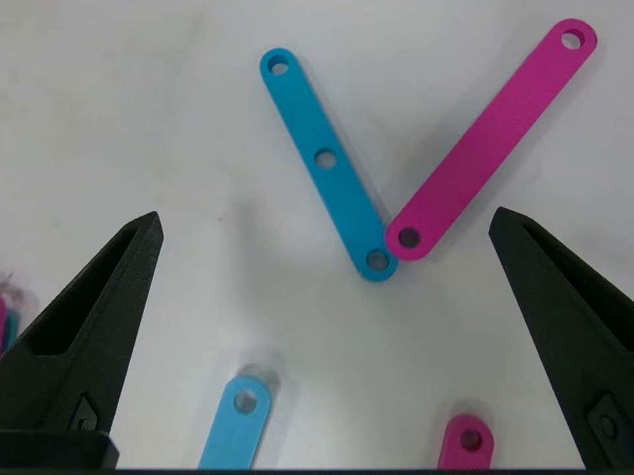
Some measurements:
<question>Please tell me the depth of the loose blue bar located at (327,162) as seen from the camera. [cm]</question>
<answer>About 19.6 centimeters.</answer>
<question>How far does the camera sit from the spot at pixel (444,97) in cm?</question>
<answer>Somewhere near 20.3 centimeters.</answer>
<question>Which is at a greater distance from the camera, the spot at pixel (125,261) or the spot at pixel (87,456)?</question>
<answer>I'd go with the spot at pixel (125,261).</answer>
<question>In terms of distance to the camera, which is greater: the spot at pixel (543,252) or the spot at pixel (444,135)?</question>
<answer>Looks like the spot at pixel (444,135).</answer>
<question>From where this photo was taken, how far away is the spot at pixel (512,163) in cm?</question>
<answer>It's roughly 19.7 centimeters from the lens.</answer>
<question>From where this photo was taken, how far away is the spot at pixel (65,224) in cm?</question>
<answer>It's about 19.8 centimeters away.</answer>
